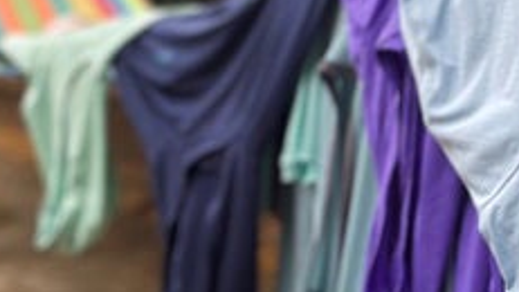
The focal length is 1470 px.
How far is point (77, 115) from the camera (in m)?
2.901
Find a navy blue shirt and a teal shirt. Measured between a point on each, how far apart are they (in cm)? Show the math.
Navy blue shirt: at (219, 149), depth ≈ 253.4 cm
Teal shirt: at (46, 120), depth ≈ 304.2 cm
Difference in the image plane ≈ 41.2 cm
Depth difference = 304.2 - 253.4 = 50.8 cm
Distance = sqrt(difference in the image plane^2 + depth difference^2) = sqrt(41.2^2 + 50.8^2) = 65.4 cm
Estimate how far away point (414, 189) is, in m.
2.089
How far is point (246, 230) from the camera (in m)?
2.500
